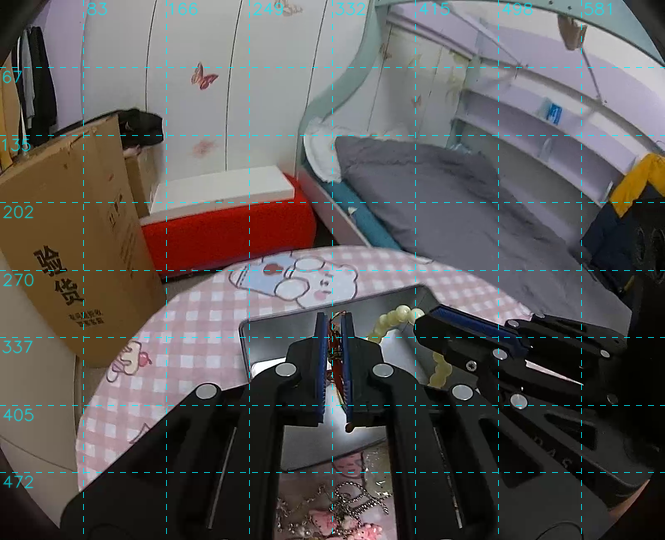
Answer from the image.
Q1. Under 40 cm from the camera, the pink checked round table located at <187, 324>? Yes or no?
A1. yes

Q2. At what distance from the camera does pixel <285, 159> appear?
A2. Somewhere near 128.7 cm.

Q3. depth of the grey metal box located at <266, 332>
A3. It's about 16.1 cm away.

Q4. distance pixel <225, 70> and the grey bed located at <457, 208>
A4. Best guess: 115.4 cm.

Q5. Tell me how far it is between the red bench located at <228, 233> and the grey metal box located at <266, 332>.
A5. ~93.9 cm

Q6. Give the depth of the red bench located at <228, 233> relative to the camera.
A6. About 100.2 cm from the camera.

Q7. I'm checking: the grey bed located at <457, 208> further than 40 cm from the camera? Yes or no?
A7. yes

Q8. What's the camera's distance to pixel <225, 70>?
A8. I'd say 84.1 cm.

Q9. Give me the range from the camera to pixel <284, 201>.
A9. 107.1 cm.

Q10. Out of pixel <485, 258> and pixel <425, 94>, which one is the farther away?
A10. Pixel <425, 94> is further away.

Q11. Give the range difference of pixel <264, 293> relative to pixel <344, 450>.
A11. Pixel <264, 293> is farther by 10.1 cm.

